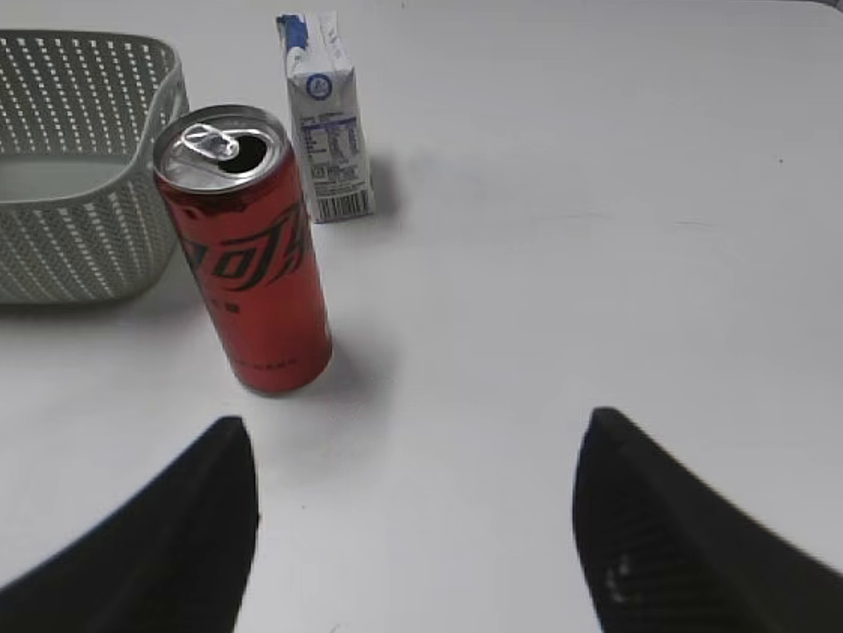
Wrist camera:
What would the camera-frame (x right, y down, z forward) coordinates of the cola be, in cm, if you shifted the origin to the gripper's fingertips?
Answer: (-7.3, -4.8, 18.6)
